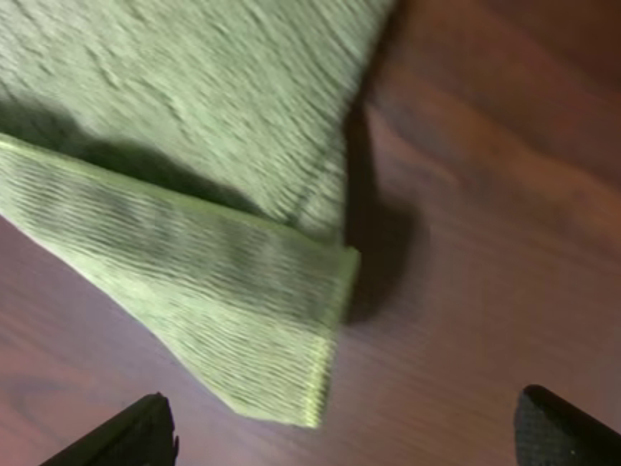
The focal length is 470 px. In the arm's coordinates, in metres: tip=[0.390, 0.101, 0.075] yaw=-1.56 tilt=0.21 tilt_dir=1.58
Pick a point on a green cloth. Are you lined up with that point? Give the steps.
Green cloth: at (129, 119)
Spot straight below the gripper: (384, 252)
Offset right in the image ≈ -0.096 m
Offset up in the image ≈ 0.045 m
Image right, in the arm's axes = (cos(yaw), sin(yaw)) = (cos(-1.56), sin(-1.56)) = (0.011, -1.000)
Image up, in the arm's axes = (-sin(yaw), cos(yaw)) = (1.000, 0.011)
Move = offset right × image right + offset up × image up = -0.096 × (0.011, -1.000) + 0.045 × (1.000, 0.011) = (0.044, 0.096) m
Goal = tip + move = (0.390, 0.101) + (0.044, 0.096) = (0.434, 0.197) m
Distance to move = √(0.044² + 0.096²) = 0.106 m
Lined up (within 0.02 m)? 0.106 ≥ 0.02, so no
